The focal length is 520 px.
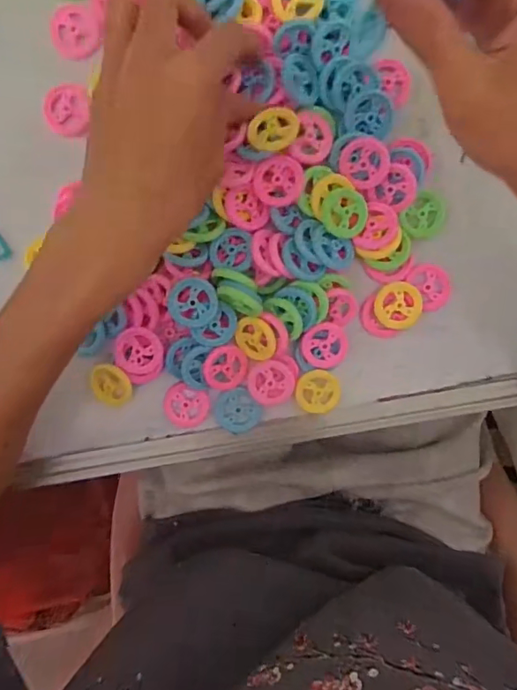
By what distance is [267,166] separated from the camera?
1.001 ft

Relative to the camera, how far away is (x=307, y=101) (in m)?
0.307

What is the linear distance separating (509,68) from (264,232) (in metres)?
0.149

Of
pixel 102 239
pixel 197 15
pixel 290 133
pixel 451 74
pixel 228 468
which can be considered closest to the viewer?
pixel 451 74

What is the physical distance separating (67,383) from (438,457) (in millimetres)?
299

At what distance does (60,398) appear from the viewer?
1.142ft

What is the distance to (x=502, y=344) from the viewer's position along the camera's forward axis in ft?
1.115

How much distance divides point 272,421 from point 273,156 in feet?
0.553

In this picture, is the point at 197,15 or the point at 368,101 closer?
the point at 197,15

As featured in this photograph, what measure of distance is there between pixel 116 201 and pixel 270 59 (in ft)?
0.441

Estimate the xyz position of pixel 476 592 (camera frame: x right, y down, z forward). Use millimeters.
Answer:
(204, 231, 482)

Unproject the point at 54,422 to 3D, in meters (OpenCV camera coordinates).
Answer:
(-0.139, 0.053, 0.351)

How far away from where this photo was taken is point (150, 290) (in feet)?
1.047

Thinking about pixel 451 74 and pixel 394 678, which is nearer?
pixel 451 74

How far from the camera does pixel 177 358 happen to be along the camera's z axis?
329 mm

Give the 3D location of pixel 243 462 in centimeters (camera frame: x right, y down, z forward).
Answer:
(-1.3, 10.2, 44.5)

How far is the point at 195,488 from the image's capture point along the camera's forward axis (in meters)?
0.445

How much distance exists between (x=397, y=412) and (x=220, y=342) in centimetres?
12.8

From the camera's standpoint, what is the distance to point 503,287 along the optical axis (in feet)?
1.097

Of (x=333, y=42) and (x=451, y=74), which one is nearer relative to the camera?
(x=451, y=74)

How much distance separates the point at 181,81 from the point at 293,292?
131mm

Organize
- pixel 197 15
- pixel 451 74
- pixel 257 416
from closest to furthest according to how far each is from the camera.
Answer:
pixel 451 74, pixel 197 15, pixel 257 416

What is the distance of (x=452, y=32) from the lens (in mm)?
203
